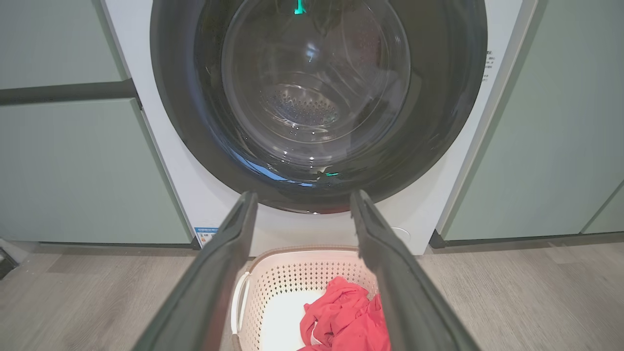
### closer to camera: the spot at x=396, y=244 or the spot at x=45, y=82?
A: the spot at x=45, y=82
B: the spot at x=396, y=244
B: the spot at x=396, y=244

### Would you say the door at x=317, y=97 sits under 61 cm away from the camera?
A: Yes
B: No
A: Yes

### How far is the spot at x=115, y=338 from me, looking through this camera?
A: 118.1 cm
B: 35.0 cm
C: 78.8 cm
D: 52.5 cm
D: 52.5 cm

